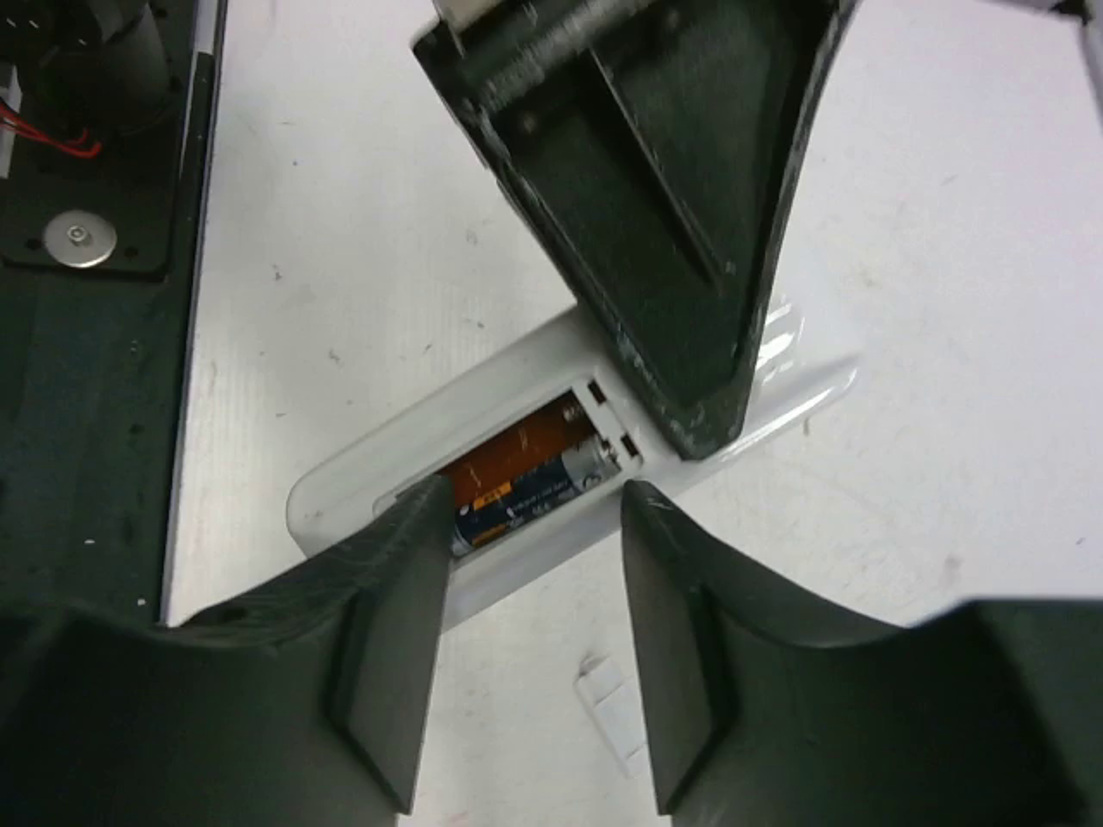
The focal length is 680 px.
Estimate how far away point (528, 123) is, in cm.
12.0
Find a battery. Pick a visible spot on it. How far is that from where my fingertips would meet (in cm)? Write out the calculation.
Where the fingertips would meet: pixel (534, 496), depth ~ 14.9 cm
Battery: pixel (583, 466), depth ~ 14.7 cm
Forward = object depth - fingertip depth = 14.7 - 14.9 = -0.2 cm
Right of the fingertips ~ 1.1 cm
Down from the fingertips ~ -0.7 cm
Distance = sqrt(forward**2 + right**2 + down**2) = sqrt((-0.2)**2 + 1.1**2 + (-0.7)**2) = 1.3 cm
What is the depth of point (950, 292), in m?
0.48
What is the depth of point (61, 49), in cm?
27.5
